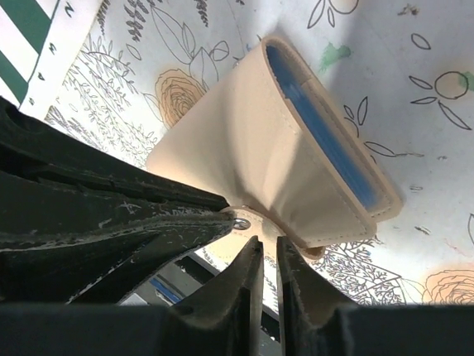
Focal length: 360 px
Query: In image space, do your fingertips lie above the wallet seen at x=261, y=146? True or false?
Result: False.
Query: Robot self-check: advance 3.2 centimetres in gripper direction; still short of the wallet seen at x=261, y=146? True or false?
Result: False.
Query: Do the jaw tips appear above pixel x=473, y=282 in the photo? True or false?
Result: True.
